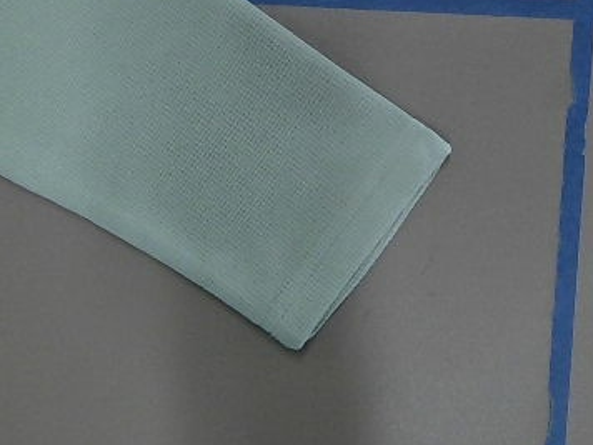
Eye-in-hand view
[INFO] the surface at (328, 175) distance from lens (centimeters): 36.8
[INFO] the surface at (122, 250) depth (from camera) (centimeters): 39.3
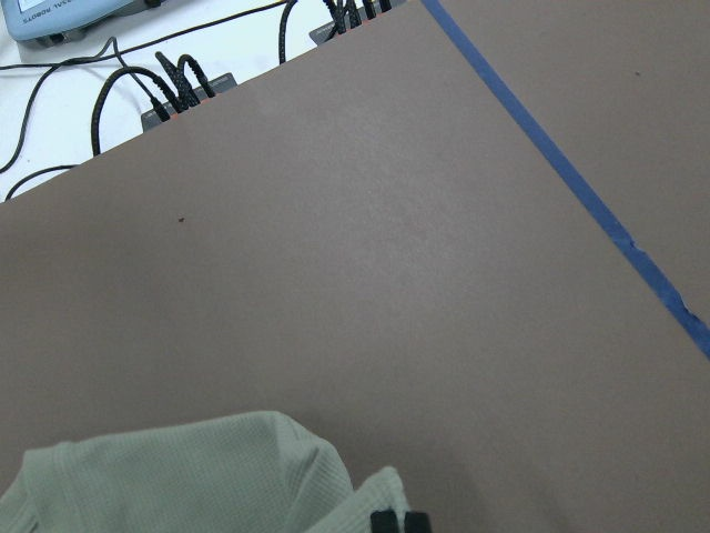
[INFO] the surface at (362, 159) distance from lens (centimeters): 31.9
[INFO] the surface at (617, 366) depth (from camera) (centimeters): 25.2
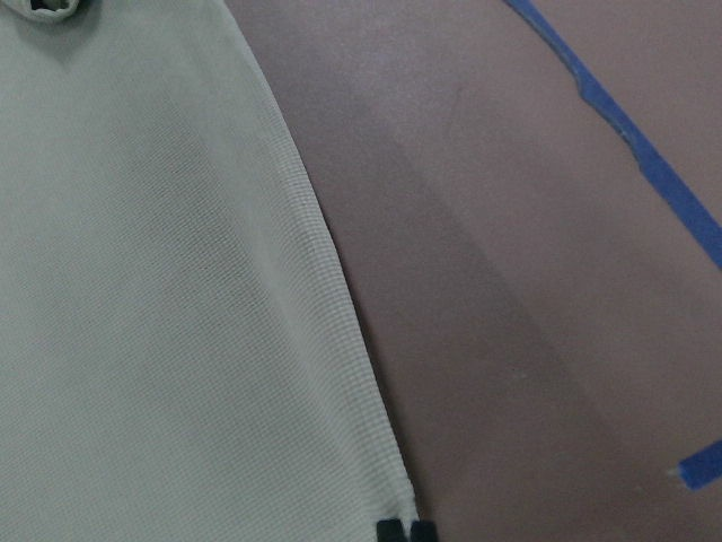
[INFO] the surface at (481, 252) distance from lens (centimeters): 21.7
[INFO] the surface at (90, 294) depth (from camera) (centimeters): 25.9
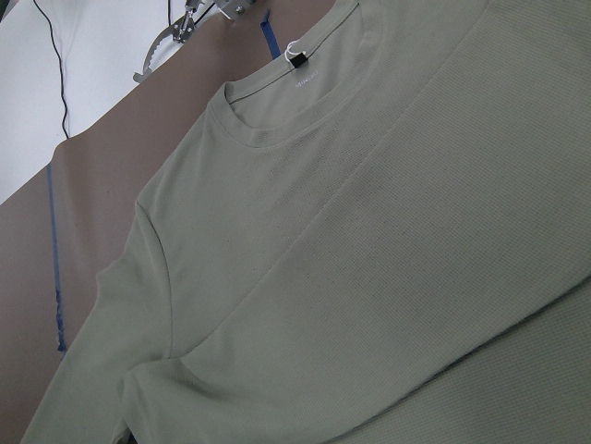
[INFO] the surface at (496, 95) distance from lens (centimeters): 30.9
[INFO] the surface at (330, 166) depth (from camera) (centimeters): 37.4
